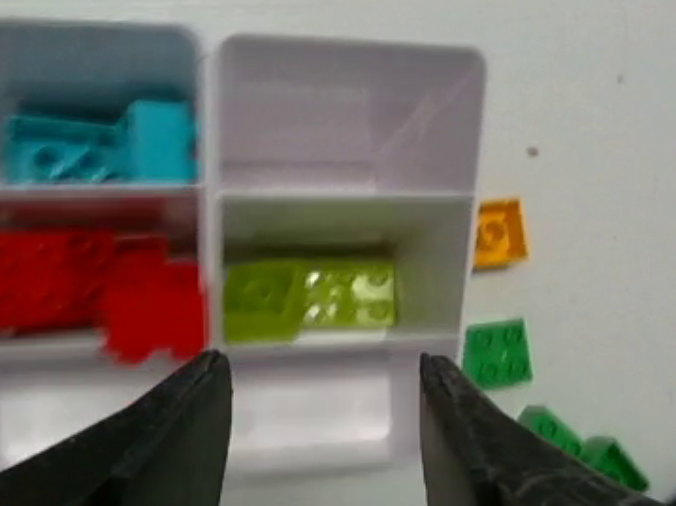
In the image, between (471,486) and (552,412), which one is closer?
(471,486)

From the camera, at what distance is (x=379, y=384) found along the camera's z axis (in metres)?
0.359

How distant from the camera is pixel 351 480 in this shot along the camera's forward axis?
35.2cm

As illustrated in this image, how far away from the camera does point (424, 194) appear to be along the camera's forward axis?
0.846 feet

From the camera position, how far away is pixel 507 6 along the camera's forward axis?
0.411 meters

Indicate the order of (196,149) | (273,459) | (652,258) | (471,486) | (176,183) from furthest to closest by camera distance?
(652,258) → (273,459) → (196,149) → (176,183) → (471,486)

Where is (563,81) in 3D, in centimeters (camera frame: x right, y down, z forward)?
(12.5, -9.4, 41.0)

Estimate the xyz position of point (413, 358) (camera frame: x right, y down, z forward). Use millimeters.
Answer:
(33, 47, 325)

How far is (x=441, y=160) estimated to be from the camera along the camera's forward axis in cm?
28.8

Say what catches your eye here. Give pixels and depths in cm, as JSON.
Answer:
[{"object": "tray", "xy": [209, 64], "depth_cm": 23.3}]

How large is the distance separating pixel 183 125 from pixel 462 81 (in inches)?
3.96

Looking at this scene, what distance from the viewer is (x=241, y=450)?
1.114ft

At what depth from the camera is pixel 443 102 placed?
0.281 m

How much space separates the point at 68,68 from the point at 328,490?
0.218 meters

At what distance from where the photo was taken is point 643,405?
38.9 cm

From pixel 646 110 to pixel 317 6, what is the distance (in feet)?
0.636

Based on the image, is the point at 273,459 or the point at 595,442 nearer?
the point at 273,459

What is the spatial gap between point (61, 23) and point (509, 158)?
0.804 feet
